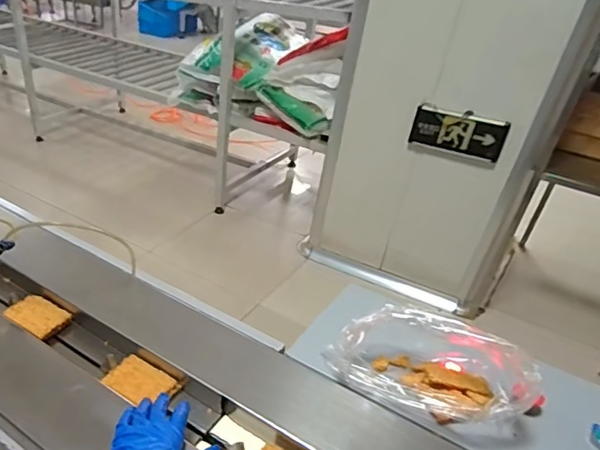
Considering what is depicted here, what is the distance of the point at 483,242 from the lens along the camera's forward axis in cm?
214.8

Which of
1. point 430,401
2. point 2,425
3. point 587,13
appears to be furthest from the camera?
point 587,13

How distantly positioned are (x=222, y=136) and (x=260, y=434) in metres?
2.047

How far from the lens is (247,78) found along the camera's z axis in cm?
240.4

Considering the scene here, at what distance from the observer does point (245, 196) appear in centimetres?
288.8

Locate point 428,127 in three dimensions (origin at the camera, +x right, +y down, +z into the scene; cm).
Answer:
(43.9, -33.3, 202.3)

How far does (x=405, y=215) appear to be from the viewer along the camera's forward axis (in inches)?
86.91

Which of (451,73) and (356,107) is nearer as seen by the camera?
(451,73)

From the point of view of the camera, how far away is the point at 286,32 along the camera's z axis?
279.3 centimetres

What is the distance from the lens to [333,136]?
7.467 feet

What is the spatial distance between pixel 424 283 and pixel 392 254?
0.597 feet

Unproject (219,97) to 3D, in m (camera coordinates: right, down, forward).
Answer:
(-0.394, -0.580, 2.432)

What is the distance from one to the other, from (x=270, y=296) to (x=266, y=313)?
158mm

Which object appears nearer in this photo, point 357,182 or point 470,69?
point 470,69

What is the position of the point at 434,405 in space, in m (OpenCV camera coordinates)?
(0.171, 0.240, 0.683)

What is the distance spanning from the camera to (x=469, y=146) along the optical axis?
6.599 ft

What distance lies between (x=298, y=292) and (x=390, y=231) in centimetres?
46.2

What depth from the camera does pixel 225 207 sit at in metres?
2.767

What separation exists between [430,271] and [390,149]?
0.547 meters

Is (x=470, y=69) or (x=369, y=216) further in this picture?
(x=369, y=216)

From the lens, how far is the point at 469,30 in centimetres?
186.4

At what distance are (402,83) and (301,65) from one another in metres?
0.565

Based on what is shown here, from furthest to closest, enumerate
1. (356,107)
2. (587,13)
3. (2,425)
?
1. (356,107)
2. (587,13)
3. (2,425)
